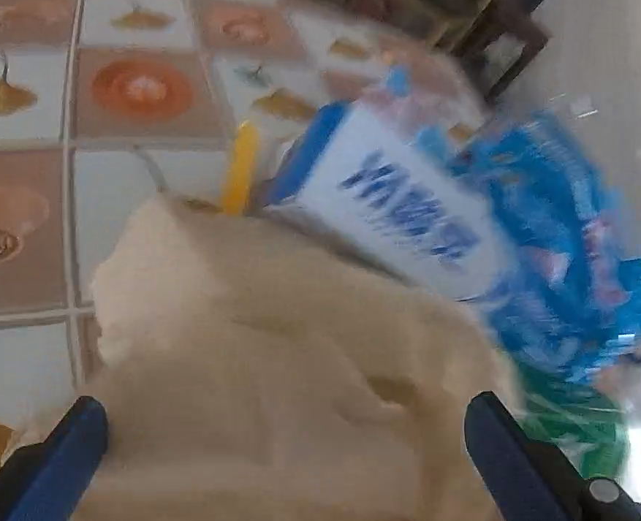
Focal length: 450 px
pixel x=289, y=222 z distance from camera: 6.4 in
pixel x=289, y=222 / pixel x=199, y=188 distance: 3.5 in
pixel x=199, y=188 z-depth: 9.1 in
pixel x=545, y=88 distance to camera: 63.0 in
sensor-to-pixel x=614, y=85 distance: 52.7 in
